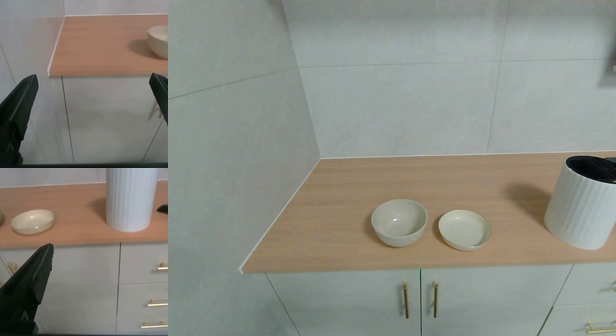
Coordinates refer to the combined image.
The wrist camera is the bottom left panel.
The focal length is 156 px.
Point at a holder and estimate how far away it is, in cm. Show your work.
Position in the image: (130, 197)
Endpoints: (106, 200), (154, 200)
Span in pixels = 154 - 106 = 48 px
Real span ≈ 13.1 cm
Depth = focal length * real span / span in pixels = 156 * 13.1 / 48 = 42.6 cm
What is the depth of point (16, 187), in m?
0.843
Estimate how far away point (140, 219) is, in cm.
42.9
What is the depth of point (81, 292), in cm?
63.8
